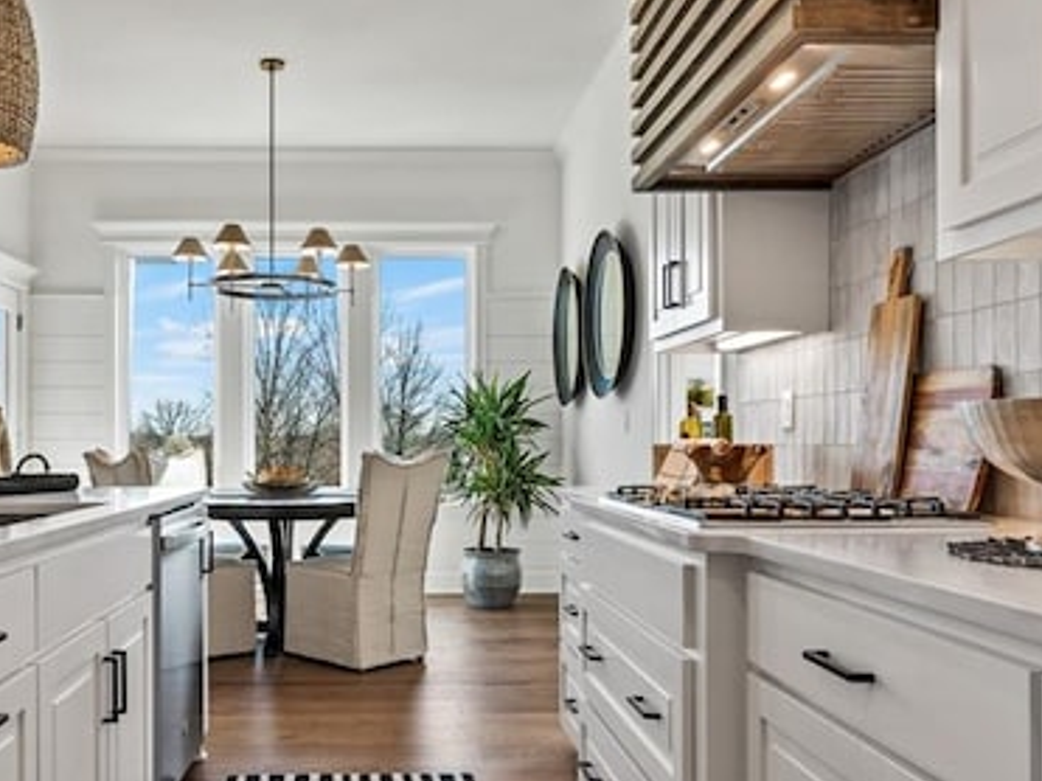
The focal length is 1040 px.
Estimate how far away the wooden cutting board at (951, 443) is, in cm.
216.6
